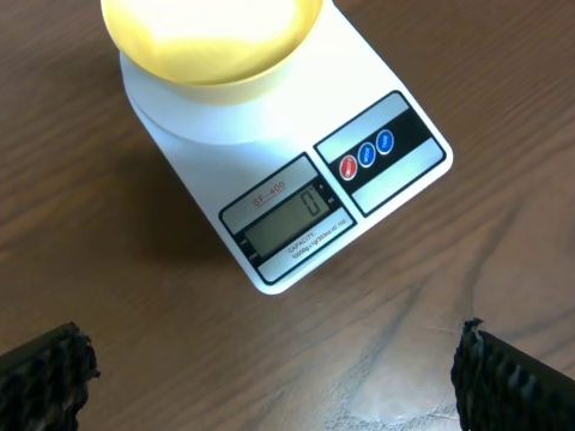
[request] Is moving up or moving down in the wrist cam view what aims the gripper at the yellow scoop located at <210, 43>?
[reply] Up.
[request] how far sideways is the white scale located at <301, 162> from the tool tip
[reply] Right: 0.016 meters.
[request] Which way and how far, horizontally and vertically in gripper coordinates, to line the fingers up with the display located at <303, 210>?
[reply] Right: 0.017 meters and down: 0.030 meters.
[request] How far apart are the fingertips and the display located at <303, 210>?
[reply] 0.150 meters.
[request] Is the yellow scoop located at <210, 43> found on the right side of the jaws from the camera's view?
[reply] No.
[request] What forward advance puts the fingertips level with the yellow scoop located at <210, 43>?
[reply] 0.189 meters.
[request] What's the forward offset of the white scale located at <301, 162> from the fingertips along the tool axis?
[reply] 0.162 meters.
